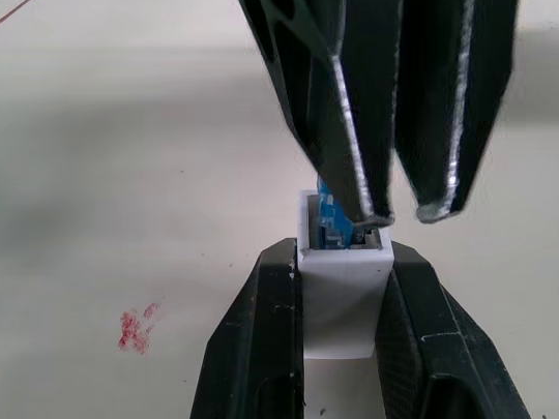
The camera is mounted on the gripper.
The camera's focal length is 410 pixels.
is the surface at (121, 268) more distant from the lens than the surface at (325, 247)
yes
Distance of the white coupler at (344, 304) from the lens?
3.2 inches
Distance of the blue plug at (327, 215) from the lens?
3.2 inches
Work out how far the surface at (309, 214) is from the camera's viewpoint.
3.5 inches
Judging from the image, how far is the blue plug at (327, 215) from the white coupler at (344, 304)?
0.7 inches
Using depth, how far is the surface at (407, 325) from the surface at (309, 214)?
1.3 inches
Can you tell how far the surface at (400, 301) is from the camera?
2.7 inches
